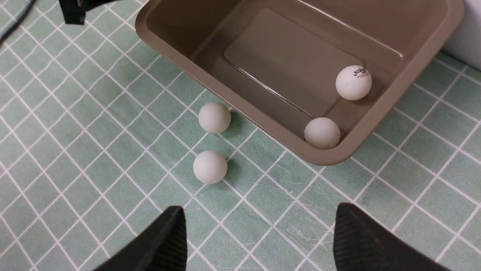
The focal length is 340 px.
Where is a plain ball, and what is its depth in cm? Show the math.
Location: (321, 131)
Opposite edges: (304, 133), (340, 133)
Size in the image = 340 - 304 = 36 px
Real size ~ 3.9 cm
Depth = focal length * real size / size in the image = 340 * 3.9 / 36 = 36.8 cm
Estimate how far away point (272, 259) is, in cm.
37.2
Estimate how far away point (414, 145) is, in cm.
38.4
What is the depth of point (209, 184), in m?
0.417
